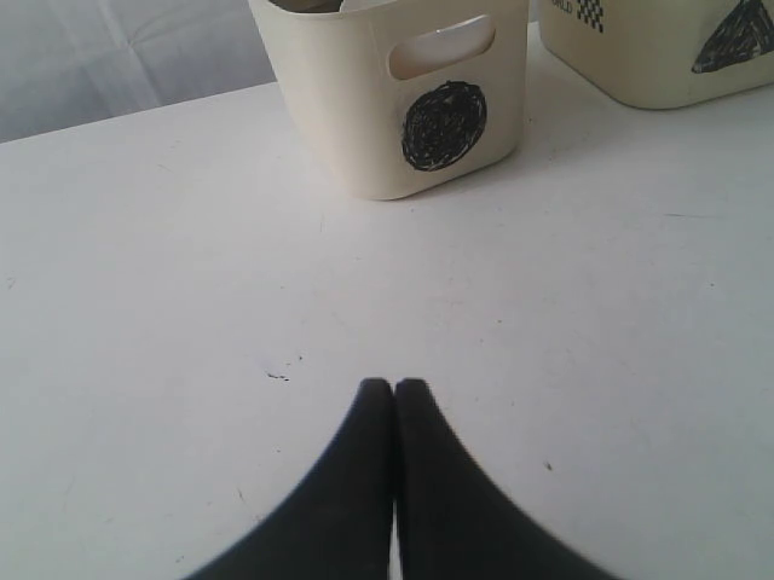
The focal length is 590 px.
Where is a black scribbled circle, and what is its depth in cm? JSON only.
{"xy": [444, 123], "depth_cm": 43.0}
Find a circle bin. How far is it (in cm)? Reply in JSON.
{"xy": [399, 126], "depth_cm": 41.8}
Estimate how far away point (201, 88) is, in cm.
75.2
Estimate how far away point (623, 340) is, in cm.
32.2
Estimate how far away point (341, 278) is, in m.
0.41
